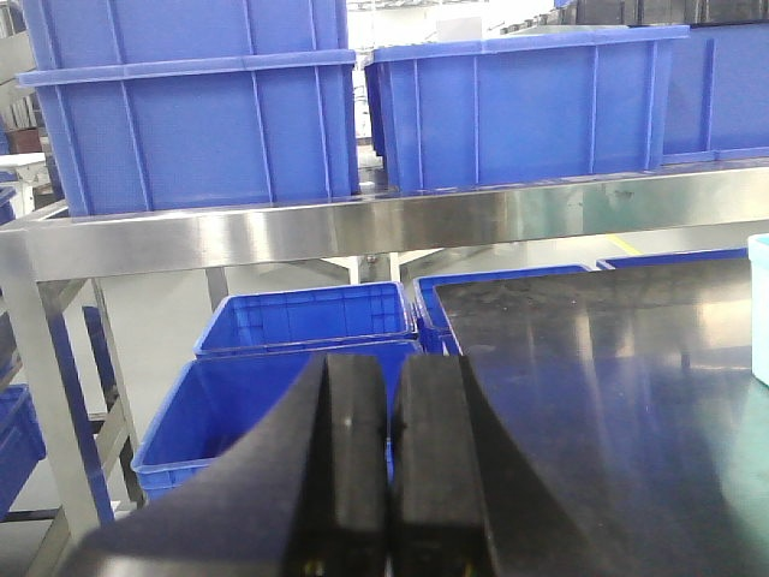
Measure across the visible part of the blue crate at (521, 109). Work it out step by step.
Actual size ≈ 32.3 cm
Opposite edges: (382, 121), (666, 97)
Apparent size = sqrt((666 - 382)^2 + (121 - 97)^2) = 285 px
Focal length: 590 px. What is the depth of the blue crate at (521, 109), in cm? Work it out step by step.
Distance from the camera = focal length * actual size / apparent size = 590 * 32.3 / 285 = 66.9 cm
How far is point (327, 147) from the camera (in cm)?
65.4
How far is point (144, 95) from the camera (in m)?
0.631
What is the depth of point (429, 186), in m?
0.691
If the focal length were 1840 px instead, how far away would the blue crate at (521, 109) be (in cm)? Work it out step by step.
Distance from the camera = focal length * actual size / apparent size = 1840 * 32.3 / 285 = 208.5 cm
